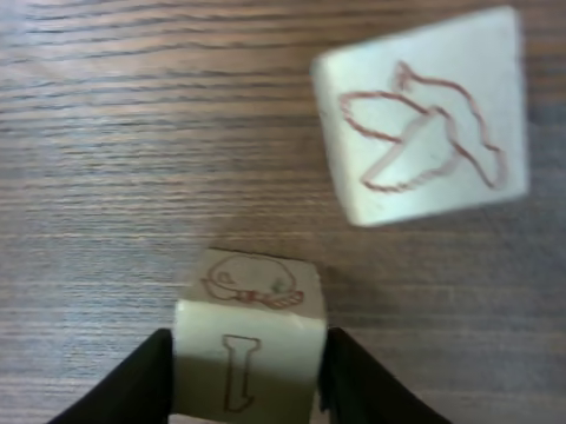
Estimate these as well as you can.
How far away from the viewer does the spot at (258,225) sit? 0.101 m
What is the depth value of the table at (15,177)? 0.100 m
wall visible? No
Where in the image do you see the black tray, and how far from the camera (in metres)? No black tray in view, so I can't say.
